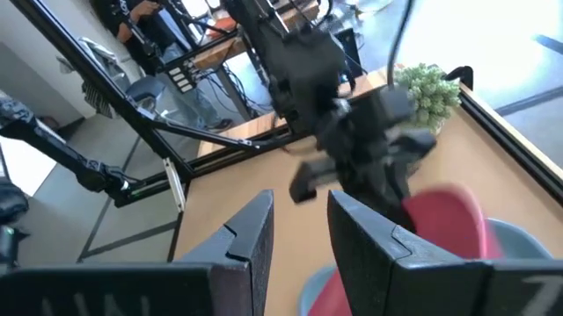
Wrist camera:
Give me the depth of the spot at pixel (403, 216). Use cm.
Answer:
Around 28.1 cm.
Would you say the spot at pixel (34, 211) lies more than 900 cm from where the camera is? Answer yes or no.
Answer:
No.
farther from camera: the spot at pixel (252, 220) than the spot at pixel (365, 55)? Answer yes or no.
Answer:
No.
